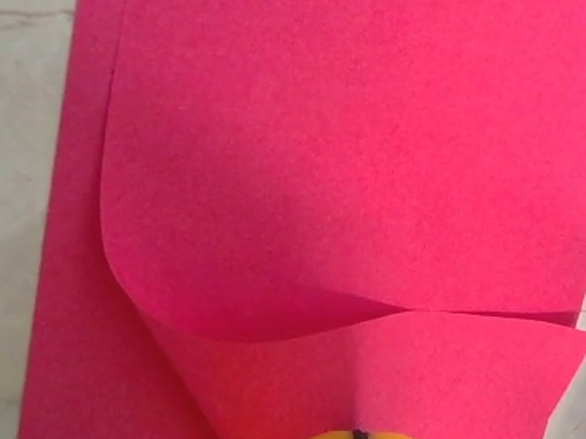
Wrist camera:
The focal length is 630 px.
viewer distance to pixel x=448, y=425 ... 11 centimetres
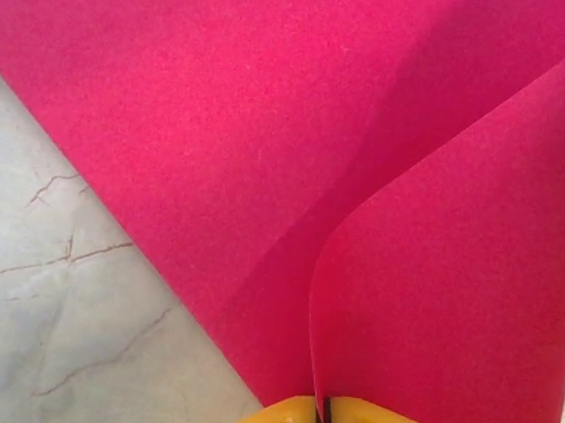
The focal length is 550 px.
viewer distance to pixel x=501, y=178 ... 9 centimetres
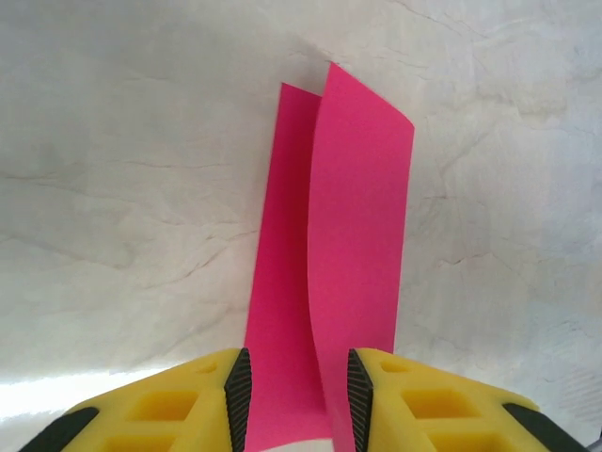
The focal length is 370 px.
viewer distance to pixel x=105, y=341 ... 15 centimetres
